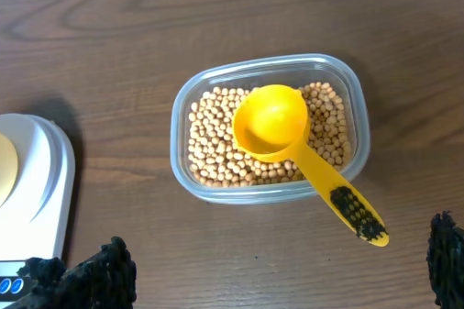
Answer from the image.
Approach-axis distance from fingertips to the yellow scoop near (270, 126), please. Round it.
Roughly 18 cm.
